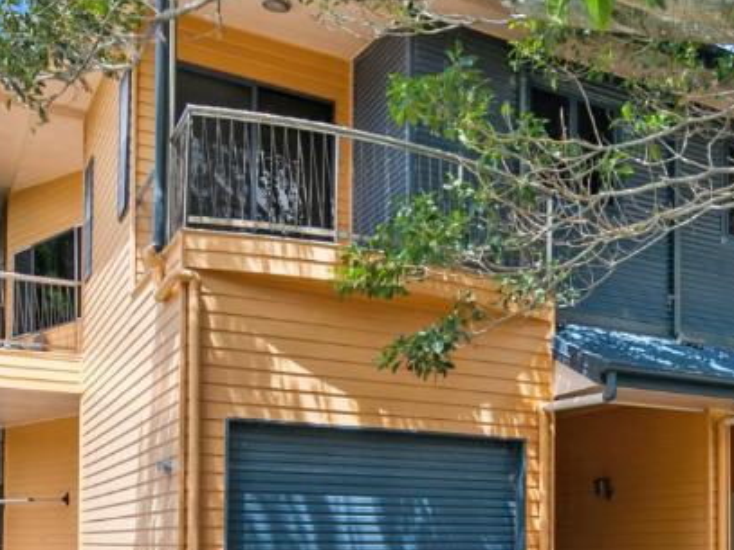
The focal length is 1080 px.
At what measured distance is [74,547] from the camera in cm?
1630

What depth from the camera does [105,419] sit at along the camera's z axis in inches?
495

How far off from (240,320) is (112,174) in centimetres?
417

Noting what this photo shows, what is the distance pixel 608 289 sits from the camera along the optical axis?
1129cm

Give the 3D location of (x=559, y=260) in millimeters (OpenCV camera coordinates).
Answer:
(1885, -141, 10404)

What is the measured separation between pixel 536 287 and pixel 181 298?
2976 mm

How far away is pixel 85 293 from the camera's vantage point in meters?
14.6

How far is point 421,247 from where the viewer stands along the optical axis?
824cm

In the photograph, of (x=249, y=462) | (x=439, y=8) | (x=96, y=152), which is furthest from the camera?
(x=96, y=152)

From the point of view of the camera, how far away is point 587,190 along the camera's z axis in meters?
9.25

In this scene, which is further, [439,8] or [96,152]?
[96,152]

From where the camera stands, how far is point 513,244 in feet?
30.1

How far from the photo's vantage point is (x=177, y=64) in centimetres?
1123

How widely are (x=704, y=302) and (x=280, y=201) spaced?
484 cm

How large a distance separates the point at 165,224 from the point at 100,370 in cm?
376

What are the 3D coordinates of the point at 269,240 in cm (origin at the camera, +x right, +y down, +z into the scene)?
(-77, -27, 914)

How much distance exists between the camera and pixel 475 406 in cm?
993

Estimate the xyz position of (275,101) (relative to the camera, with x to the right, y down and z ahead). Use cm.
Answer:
(-91, -179, 1177)

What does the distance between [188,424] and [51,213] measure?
32.3 feet

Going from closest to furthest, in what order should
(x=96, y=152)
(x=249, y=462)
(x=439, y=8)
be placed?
(x=249, y=462) → (x=439, y=8) → (x=96, y=152)

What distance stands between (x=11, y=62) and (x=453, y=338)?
12.5 feet

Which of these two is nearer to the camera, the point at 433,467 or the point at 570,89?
the point at 433,467

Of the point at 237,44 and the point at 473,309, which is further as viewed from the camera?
the point at 237,44
